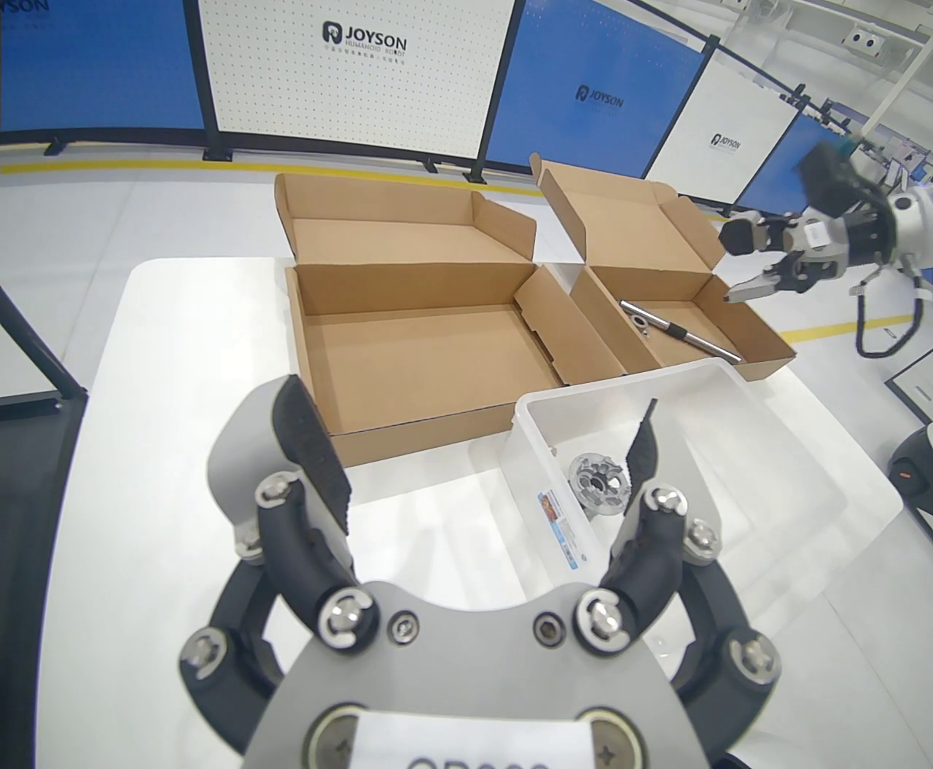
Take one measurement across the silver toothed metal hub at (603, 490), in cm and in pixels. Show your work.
Physical size ≈ 6.0 cm
Endpoints: (585, 454), (615, 514)
Size in pixels = √((615 - 585)² + (514 - 454)²) = 67 px
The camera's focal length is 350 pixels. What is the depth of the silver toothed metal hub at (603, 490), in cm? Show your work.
Depth = focal length × physical size / size in pixels = 350 × 6.0 / 67 = 31.3 cm
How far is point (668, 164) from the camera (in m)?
2.414
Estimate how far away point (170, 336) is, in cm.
37.6
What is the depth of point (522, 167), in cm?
218.4
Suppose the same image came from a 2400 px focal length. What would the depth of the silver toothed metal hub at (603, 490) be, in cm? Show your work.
Depth = focal length × physical size / size in pixels = 2400 × 6.0 / 67 = 214.9 cm
